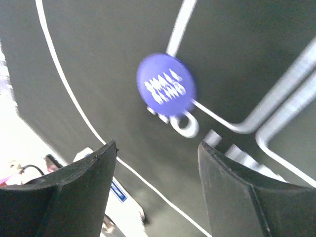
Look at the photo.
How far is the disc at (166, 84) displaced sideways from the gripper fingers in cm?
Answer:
0.7 cm to the right
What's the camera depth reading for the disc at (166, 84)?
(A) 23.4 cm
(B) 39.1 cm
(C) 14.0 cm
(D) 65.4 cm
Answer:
(C)
